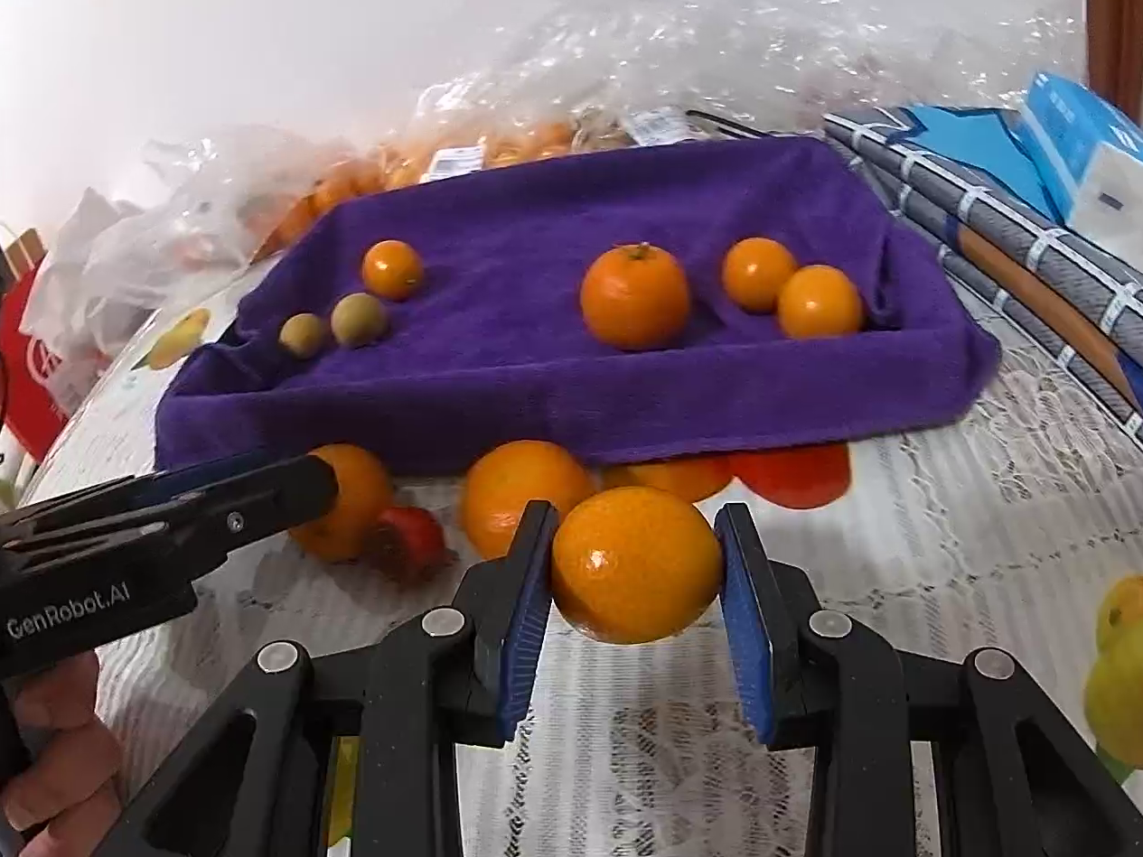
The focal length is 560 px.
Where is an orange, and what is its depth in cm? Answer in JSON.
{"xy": [633, 558], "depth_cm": 9.4}
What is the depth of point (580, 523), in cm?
10.2
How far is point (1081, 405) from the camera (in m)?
0.168
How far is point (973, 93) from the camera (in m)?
0.367
